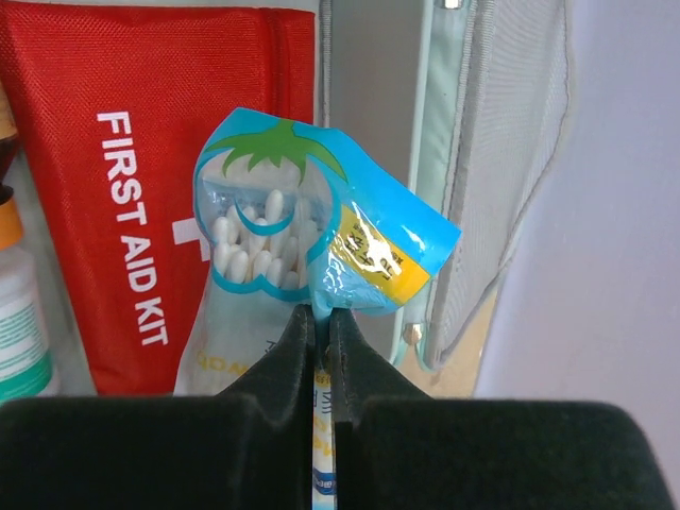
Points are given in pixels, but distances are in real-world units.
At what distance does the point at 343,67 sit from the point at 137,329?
16.8cm

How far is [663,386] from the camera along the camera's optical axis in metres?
0.39

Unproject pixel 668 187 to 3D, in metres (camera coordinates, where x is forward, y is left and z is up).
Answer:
(0.361, -0.254, 0.052)

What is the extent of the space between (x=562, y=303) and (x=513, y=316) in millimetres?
58

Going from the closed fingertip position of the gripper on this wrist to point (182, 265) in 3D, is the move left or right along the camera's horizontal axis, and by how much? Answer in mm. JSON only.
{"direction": "left", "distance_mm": 71}

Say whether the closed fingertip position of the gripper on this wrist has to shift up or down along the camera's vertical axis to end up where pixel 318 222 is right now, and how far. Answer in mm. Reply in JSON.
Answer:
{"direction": "up", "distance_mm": 27}

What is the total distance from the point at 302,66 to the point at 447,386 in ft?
1.19

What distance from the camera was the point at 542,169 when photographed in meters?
0.34

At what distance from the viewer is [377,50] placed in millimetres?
218

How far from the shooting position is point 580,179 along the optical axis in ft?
1.36

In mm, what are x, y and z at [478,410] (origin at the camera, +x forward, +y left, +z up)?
(34, -10, -11)

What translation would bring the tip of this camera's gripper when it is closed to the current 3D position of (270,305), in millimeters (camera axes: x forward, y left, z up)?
(-13, 15, 3)

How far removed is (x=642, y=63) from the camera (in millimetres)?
360

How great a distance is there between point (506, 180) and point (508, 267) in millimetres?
184

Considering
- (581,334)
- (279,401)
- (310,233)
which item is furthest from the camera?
(581,334)

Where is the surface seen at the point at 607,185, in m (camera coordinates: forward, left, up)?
(0.396, -0.226, 0.059)

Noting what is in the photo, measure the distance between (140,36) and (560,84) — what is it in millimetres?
261

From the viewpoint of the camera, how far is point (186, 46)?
0.19 metres

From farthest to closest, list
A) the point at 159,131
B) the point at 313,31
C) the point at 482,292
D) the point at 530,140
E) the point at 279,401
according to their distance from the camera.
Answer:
the point at 482,292 > the point at 530,140 > the point at 313,31 > the point at 159,131 > the point at 279,401

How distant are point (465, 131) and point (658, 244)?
0.26m

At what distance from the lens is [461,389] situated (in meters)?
0.50

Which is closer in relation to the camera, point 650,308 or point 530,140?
point 530,140

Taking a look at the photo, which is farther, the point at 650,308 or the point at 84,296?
the point at 650,308

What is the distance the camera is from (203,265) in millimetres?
225

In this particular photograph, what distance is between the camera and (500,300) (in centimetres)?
49.6

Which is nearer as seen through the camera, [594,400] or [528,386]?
[594,400]

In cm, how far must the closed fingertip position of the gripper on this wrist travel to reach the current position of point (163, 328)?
11.7
